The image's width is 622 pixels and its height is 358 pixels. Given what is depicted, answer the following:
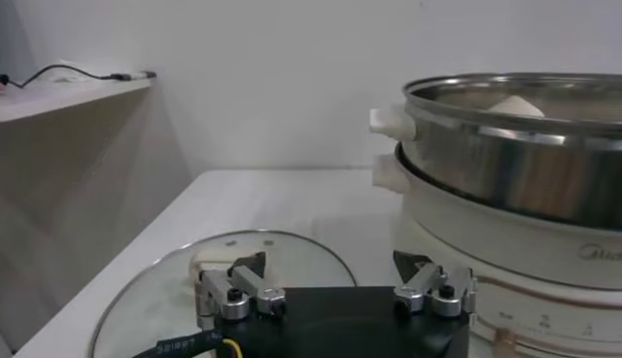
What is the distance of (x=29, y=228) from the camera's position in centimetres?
86.7

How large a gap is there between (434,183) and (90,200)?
0.86 metres

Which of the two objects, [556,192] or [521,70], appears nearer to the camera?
[556,192]

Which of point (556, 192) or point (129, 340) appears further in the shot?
point (129, 340)

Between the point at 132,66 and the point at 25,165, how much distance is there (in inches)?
15.93

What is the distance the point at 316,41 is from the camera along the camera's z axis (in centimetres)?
61.9

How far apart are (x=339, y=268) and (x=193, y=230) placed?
0.25m

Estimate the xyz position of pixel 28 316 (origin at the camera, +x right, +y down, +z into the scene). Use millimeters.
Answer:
(-913, 430, 1014)

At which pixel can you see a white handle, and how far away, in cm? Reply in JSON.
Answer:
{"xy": [209, 258], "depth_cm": 34.5}

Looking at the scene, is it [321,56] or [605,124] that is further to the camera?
[321,56]

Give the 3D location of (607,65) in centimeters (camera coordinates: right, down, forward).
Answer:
(54.8, -21.6, 59.0)

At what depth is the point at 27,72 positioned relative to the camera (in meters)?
0.70

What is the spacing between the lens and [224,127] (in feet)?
2.33

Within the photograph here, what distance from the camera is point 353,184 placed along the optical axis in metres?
0.65

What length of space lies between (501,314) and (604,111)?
295mm

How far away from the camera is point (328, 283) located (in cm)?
38.7

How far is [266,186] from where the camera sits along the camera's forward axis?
65.5 centimetres

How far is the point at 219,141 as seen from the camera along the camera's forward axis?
725 millimetres
